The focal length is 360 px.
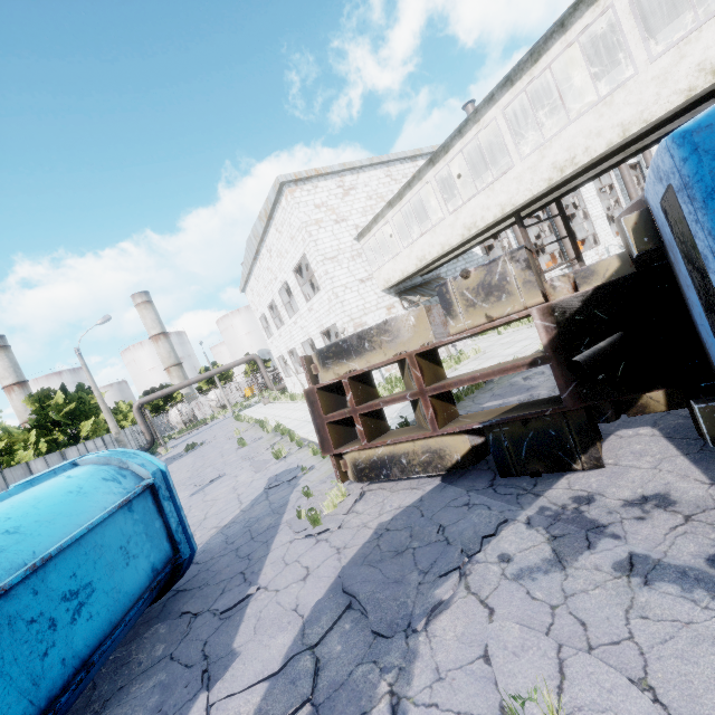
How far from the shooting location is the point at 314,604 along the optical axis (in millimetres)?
4383

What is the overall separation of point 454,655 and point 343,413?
13.6 feet

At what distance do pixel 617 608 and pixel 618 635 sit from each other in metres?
0.24

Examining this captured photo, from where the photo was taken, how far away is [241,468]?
13344mm

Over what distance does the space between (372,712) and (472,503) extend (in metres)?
2.80

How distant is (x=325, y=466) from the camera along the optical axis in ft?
31.1

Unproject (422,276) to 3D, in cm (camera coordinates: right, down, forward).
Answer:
(367, -455, 2009)

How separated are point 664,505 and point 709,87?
817 centimetres

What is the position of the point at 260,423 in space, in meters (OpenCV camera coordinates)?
(-5.79, 3.98, 21.41)

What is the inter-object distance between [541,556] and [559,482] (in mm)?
1376

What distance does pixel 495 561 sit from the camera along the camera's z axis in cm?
390

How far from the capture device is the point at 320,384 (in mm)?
7062

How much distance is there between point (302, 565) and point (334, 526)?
33.4 inches

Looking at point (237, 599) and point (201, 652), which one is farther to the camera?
point (237, 599)

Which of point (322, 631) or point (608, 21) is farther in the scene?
point (608, 21)

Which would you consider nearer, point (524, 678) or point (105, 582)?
point (524, 678)

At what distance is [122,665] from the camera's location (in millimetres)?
4820

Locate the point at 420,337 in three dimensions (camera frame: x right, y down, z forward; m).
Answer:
(1.07, -0.33, 6.09)

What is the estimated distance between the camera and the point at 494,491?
5184 mm

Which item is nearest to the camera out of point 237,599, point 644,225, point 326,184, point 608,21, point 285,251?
point 644,225

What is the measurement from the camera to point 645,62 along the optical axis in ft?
23.7

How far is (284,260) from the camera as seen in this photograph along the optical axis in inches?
855

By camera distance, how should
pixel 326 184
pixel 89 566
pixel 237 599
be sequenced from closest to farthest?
pixel 89 566
pixel 237 599
pixel 326 184
